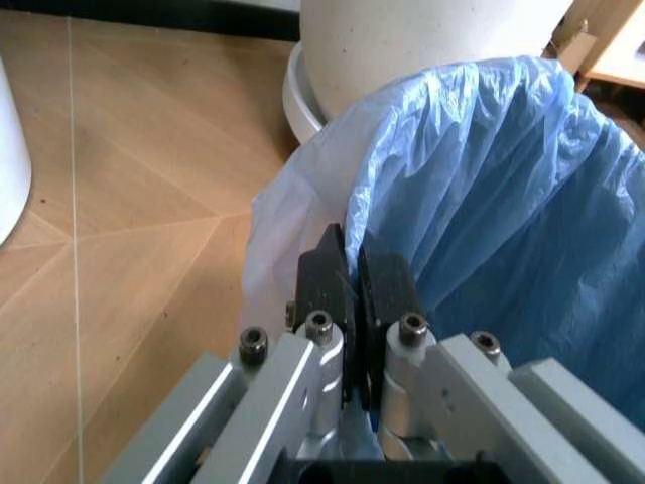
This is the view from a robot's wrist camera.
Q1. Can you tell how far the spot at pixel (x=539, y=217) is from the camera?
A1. roughly 8.2 inches

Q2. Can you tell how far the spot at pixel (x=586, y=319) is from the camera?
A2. roughly 8.1 inches

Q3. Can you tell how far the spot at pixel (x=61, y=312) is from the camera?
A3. roughly 15.5 inches

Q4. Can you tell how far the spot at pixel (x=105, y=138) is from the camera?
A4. roughly 21.2 inches

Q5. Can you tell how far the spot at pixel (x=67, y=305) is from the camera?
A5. roughly 15.7 inches

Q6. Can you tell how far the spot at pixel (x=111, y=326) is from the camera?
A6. roughly 15.9 inches

